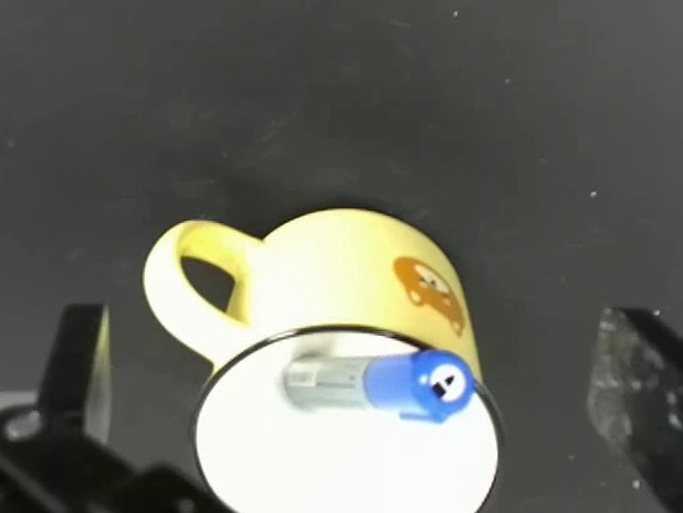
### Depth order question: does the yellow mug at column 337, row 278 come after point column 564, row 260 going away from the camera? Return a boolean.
false

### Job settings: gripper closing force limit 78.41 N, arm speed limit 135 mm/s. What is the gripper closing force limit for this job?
78.41 N

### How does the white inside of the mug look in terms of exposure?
Very bright and overexposed

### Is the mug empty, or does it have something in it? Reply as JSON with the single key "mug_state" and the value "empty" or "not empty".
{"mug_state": "not empty"}

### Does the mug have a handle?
Yes, the mug has a handle.

